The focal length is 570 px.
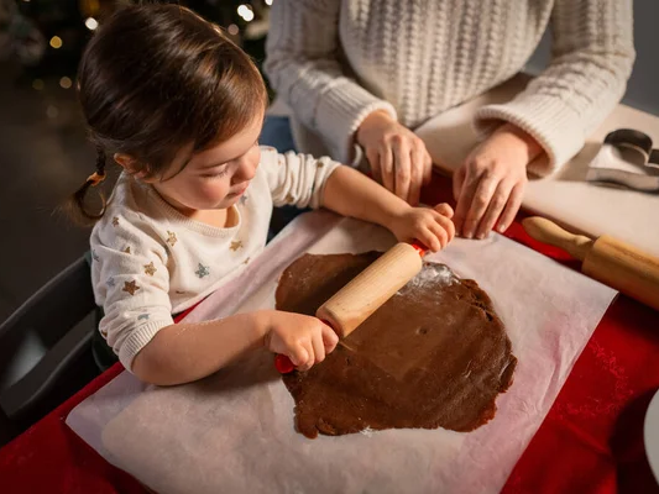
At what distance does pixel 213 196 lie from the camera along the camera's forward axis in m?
0.67

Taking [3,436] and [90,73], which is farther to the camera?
[3,436]

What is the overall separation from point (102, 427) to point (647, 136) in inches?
34.9

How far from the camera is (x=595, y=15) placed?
956 millimetres

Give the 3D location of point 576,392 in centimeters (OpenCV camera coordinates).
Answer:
(28, 17, 66)

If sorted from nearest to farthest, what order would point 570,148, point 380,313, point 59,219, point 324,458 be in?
point 324,458 < point 380,313 < point 570,148 < point 59,219

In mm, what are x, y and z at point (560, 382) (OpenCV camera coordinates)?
(266, 156, 660)

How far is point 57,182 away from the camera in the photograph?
2.02 m

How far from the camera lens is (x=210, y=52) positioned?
61cm

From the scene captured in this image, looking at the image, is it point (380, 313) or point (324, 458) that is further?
point (380, 313)

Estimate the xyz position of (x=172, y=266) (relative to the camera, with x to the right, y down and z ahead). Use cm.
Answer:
(-20, 2, 73)

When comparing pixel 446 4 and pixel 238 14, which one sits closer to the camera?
pixel 446 4

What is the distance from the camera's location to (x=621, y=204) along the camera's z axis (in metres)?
0.85

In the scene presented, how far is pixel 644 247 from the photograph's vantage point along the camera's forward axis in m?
0.78

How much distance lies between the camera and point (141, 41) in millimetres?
581

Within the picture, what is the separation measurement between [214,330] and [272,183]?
0.30 metres

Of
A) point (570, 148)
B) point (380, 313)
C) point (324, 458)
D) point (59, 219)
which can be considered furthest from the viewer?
point (59, 219)

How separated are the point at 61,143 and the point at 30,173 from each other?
186 mm

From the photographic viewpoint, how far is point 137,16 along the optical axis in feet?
1.98

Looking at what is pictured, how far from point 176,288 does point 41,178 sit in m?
1.56

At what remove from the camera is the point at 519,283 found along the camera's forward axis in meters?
0.76

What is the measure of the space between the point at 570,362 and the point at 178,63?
1.82 ft

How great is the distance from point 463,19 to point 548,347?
0.56 m
